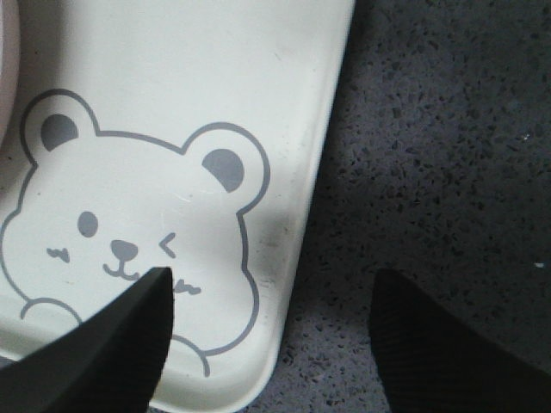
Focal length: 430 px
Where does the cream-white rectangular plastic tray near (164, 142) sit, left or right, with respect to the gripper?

left

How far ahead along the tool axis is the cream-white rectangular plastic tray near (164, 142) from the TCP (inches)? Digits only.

2

